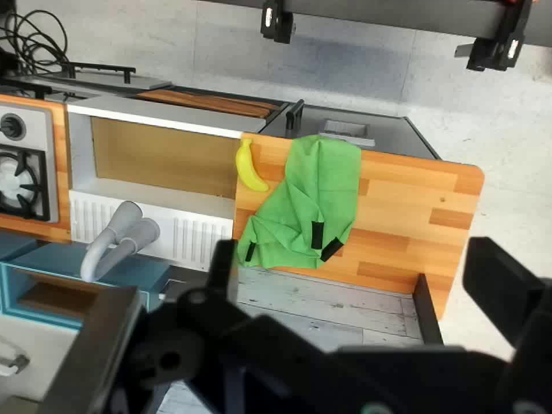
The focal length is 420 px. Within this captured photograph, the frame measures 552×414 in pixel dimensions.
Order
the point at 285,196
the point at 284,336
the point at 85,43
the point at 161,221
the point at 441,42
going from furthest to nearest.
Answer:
the point at 85,43, the point at 441,42, the point at 161,221, the point at 285,196, the point at 284,336

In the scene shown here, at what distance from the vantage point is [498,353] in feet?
4.513

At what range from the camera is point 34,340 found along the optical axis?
1.901 metres

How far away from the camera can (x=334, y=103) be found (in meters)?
1.198

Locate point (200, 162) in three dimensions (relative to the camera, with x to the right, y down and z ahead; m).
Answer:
(-0.151, -0.089, 0.845)

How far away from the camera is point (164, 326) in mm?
111

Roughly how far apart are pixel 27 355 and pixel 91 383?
7.367 ft

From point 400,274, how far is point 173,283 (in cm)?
40.6

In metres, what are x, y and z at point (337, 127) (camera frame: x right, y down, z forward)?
(0.130, -0.167, 0.883)

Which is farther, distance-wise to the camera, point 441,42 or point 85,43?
point 85,43

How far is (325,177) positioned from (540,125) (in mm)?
800

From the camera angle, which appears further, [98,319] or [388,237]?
[388,237]

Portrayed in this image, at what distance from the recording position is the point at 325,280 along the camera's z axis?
762mm

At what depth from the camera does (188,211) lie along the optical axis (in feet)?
2.581

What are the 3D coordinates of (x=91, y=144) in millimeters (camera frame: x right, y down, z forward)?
(-381, -130, 879)

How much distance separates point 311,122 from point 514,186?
2.277ft

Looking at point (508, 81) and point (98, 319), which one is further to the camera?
point (508, 81)

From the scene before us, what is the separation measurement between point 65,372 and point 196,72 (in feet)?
4.106

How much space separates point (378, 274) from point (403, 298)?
59mm

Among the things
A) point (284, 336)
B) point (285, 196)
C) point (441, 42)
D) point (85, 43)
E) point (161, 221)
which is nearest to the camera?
point (284, 336)

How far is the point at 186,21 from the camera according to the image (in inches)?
47.25

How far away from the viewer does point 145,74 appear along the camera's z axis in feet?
4.204

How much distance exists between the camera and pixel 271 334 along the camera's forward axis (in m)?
0.092
